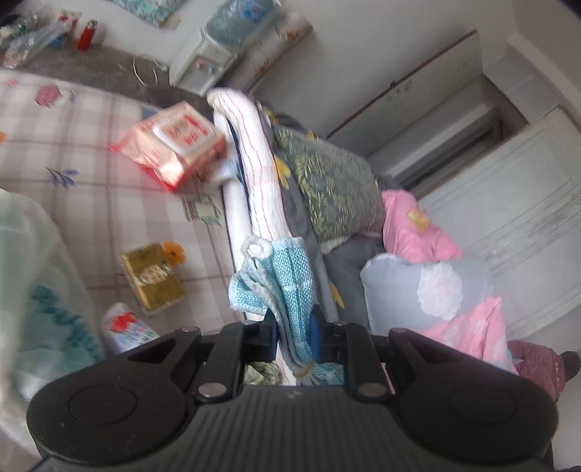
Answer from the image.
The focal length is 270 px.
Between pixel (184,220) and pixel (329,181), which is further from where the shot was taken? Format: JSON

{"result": "pixel (329,181)"}

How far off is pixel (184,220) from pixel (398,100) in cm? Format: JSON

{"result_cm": 245.9}

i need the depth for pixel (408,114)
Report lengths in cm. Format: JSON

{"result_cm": 238.1}

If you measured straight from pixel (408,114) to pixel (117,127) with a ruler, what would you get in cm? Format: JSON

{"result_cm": 275.9}

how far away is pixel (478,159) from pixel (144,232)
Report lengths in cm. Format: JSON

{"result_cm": 276.2}

